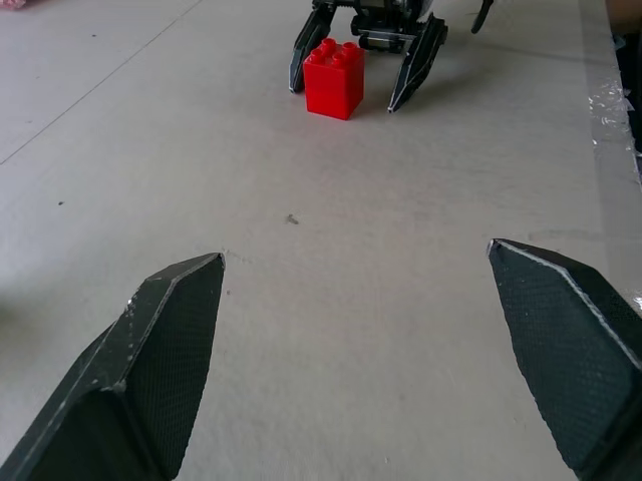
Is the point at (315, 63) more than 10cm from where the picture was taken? Yes
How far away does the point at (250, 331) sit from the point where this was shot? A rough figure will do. 17cm
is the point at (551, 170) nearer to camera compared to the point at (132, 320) No
